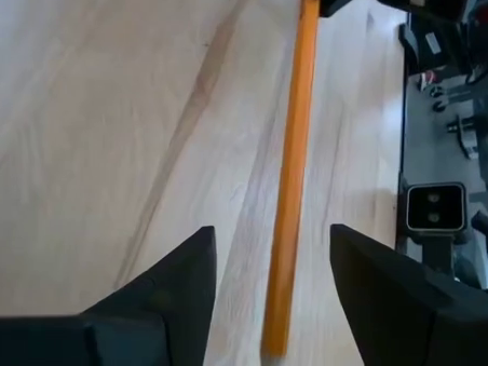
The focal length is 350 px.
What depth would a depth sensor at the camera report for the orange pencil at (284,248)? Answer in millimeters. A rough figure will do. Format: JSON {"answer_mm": 96}
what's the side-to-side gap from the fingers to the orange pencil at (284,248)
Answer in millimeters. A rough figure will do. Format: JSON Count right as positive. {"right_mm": 3}
